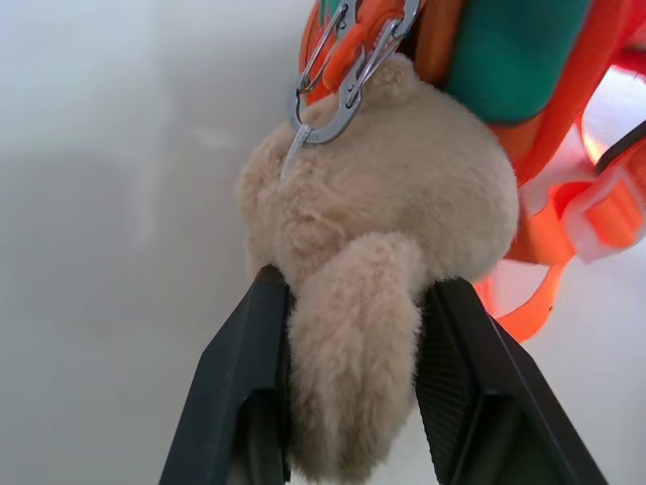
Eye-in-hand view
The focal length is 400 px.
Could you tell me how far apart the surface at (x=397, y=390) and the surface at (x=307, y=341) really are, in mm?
16 mm
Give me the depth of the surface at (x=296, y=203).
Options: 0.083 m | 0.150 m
0.083 m
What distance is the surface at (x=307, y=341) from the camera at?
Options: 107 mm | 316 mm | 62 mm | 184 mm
62 mm
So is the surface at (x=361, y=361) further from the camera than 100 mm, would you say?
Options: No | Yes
No
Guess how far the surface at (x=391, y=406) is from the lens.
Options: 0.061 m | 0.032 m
0.061 m
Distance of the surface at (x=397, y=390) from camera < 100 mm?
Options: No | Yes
Yes
